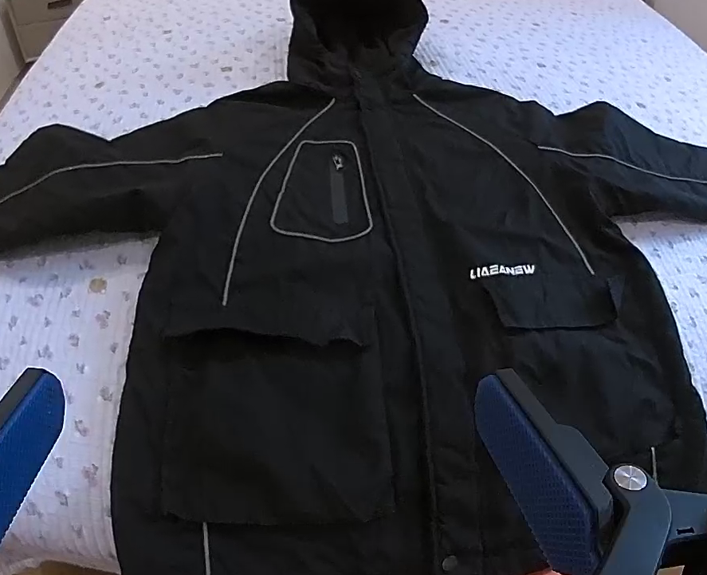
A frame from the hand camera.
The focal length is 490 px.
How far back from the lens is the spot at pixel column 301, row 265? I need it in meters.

0.471 meters

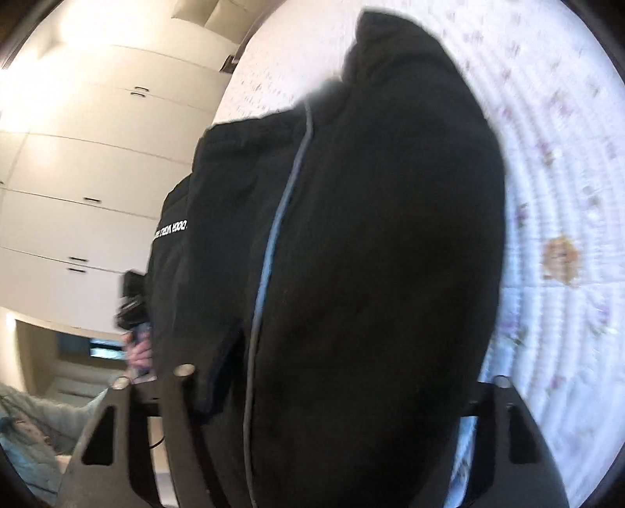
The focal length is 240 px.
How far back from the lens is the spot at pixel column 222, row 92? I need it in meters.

1.555 meters

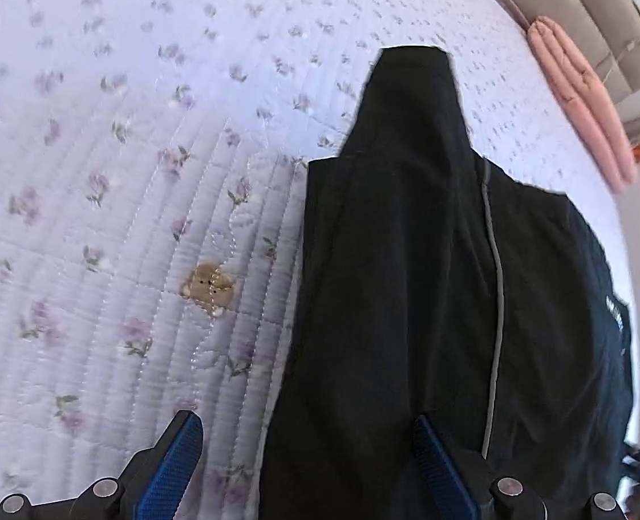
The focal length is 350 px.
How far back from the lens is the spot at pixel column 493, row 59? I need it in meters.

0.548 meters

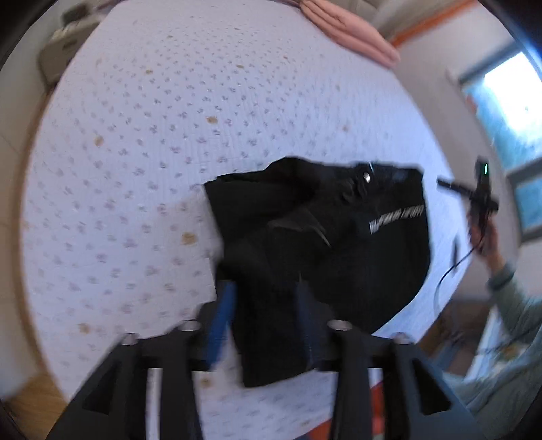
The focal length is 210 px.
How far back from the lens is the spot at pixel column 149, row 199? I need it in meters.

0.290 meters

